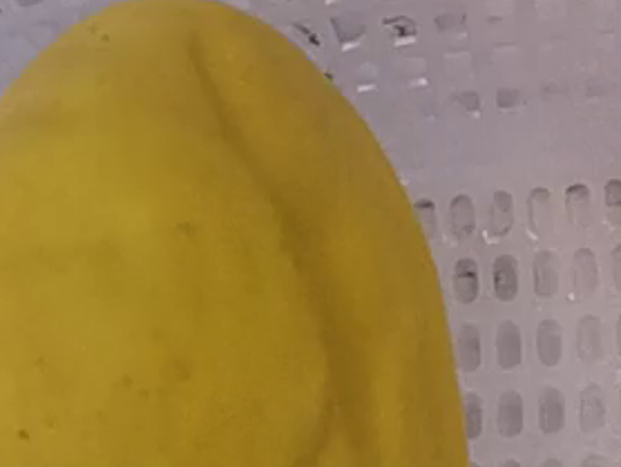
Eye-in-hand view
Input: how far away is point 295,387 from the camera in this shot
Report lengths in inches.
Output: 2.3
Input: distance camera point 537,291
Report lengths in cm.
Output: 17.8
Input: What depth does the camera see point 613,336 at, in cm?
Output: 17.0
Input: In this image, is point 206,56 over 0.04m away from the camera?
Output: yes
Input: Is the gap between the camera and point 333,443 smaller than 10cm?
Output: yes
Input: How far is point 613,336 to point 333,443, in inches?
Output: 5.2
